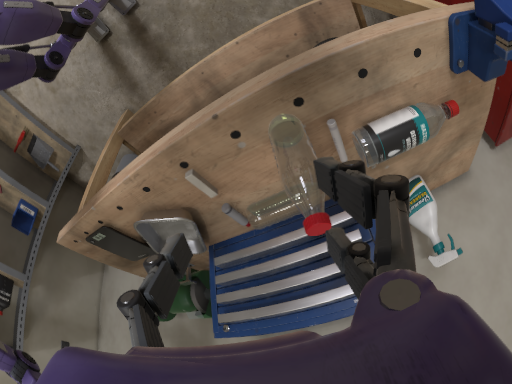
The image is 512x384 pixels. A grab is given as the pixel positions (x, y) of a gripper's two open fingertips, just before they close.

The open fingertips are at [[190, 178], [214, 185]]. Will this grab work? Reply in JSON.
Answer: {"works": false, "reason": "too_narrow"}

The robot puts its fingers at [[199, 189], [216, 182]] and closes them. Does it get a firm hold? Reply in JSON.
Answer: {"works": true}

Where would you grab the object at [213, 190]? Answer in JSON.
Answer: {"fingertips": [[192, 187], [213, 176]]}

